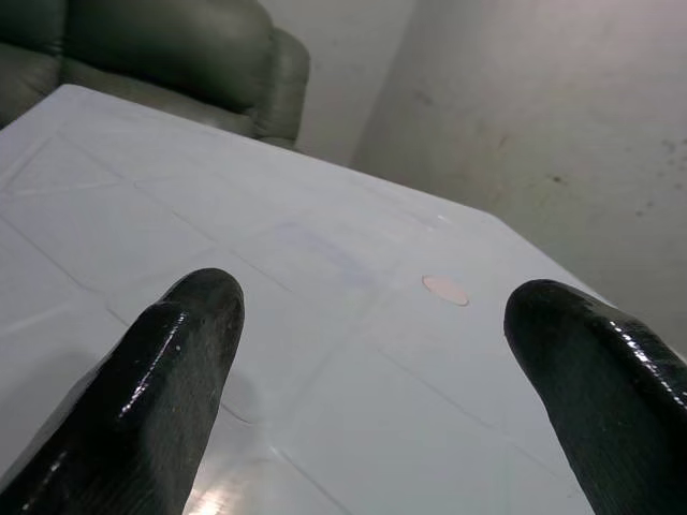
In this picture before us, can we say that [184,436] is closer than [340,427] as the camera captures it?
Yes

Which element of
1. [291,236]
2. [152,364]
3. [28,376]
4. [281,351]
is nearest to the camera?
[152,364]

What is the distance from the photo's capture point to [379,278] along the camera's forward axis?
1.327 feet

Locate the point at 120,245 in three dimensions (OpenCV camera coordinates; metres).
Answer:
(-0.153, -0.008, 0.289)

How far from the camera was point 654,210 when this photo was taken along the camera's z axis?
0.860 m

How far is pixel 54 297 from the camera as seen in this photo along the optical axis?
222mm

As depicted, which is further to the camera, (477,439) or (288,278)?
(288,278)

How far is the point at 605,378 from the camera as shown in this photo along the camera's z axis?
71mm

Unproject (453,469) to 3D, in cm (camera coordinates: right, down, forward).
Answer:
(5.1, 10.8, 22.3)

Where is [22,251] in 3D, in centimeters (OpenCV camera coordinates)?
(-18.5, -0.3, 24.5)

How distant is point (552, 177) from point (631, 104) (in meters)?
0.212

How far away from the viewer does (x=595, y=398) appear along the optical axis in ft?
0.240

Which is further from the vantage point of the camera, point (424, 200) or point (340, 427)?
point (424, 200)

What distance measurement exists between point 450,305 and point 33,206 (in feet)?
1.105

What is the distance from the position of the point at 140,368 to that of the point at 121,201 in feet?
1.072

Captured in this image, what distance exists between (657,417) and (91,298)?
0.249 m

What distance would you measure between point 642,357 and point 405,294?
327 millimetres

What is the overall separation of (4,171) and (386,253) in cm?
33.3

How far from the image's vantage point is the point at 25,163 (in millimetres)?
338

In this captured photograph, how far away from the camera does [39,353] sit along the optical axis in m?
0.190

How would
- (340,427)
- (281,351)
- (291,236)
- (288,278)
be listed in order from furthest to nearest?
(291,236) → (288,278) → (281,351) → (340,427)

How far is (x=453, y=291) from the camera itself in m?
0.447

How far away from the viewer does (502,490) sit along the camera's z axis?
222 millimetres
